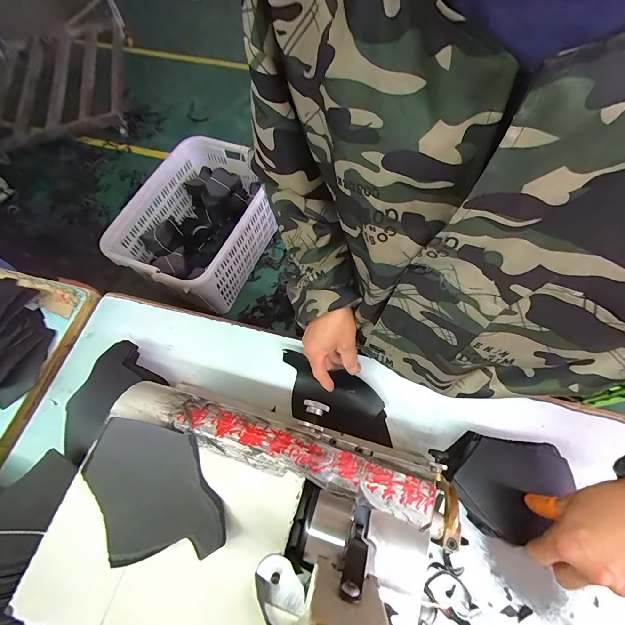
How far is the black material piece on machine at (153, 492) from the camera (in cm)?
30.3
